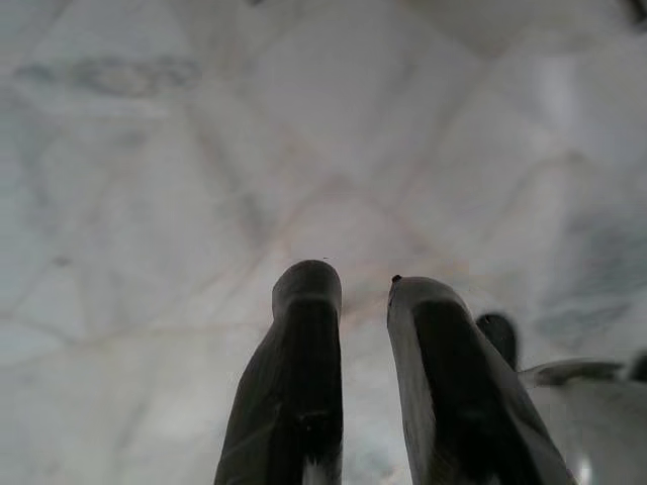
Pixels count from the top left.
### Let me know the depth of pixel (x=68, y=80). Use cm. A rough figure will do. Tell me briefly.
From the viewpoint of this photo, pixel (x=68, y=80) is 82 centimeters away.

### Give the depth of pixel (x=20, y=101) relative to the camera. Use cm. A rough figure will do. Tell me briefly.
In this image, the depth of pixel (x=20, y=101) is roughly 84 centimeters.

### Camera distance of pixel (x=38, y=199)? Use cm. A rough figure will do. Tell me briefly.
The distance from the camera to pixel (x=38, y=199) is 81 centimeters.

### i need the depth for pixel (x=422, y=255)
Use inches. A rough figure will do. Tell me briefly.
Pixel (x=422, y=255) lies at roughly 25 inches from the camera.

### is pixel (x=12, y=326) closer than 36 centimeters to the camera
Nope

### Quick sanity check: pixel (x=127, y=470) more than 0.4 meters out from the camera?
Yep

